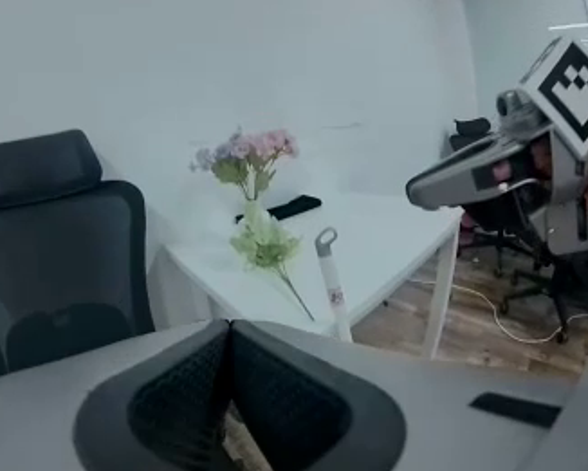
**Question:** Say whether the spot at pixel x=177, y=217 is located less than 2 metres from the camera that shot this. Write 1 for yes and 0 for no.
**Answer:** 1

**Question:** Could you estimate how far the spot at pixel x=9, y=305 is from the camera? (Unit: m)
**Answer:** Looks like 0.423 metres.

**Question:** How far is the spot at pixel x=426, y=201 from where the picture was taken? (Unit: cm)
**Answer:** Close to 23.3 centimetres.

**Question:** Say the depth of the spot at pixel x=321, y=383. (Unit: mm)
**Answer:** It's roughly 74 millimetres from the lens.

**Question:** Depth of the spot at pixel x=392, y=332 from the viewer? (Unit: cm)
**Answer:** Around 156.0 centimetres.

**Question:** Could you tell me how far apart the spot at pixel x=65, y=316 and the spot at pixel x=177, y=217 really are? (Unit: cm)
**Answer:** Around 43.9 centimetres, point to point.

